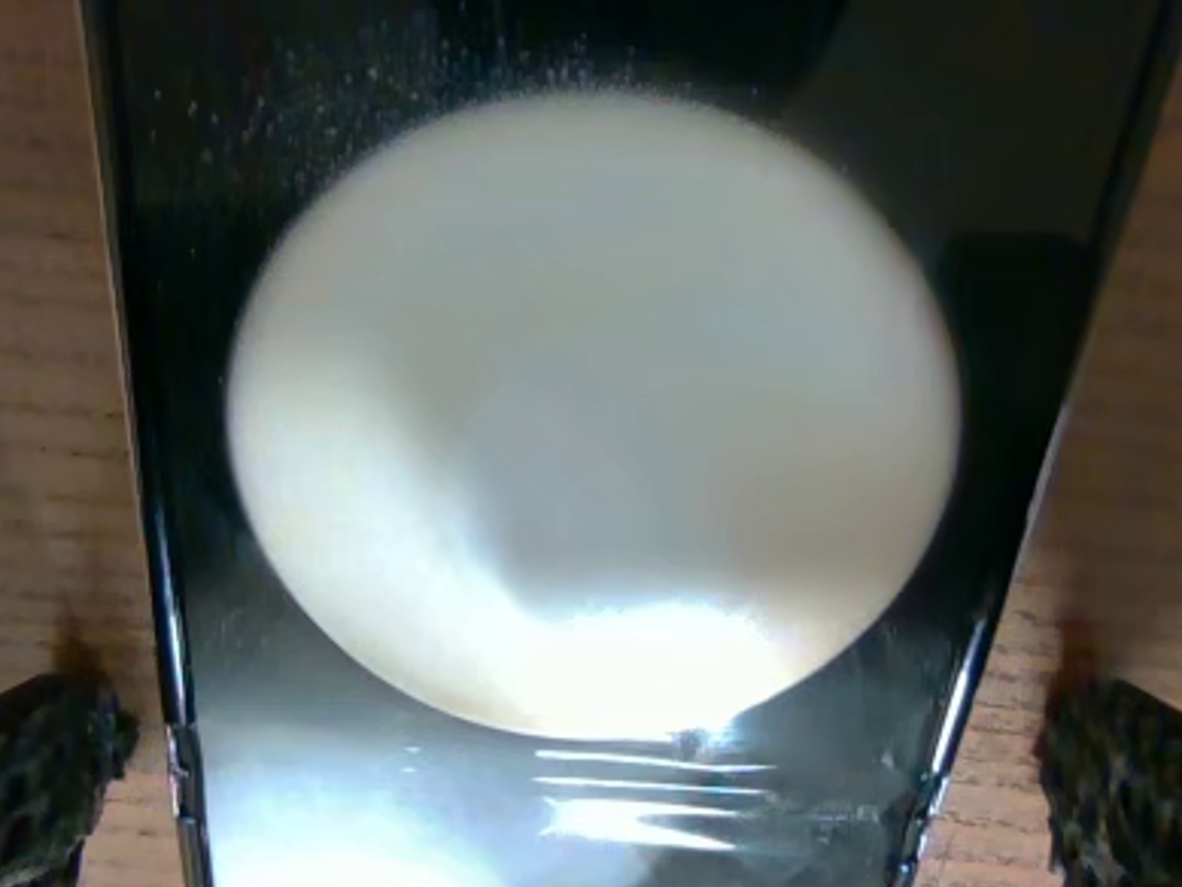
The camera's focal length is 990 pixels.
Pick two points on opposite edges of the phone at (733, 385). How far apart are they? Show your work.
Actual size ~ 7.1 cm
Endpoints: (129, 385), (1068, 385)
Size in the image = 1068 - 129 = 939 px
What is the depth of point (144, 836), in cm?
8.1
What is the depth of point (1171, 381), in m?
0.08
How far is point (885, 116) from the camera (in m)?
0.07
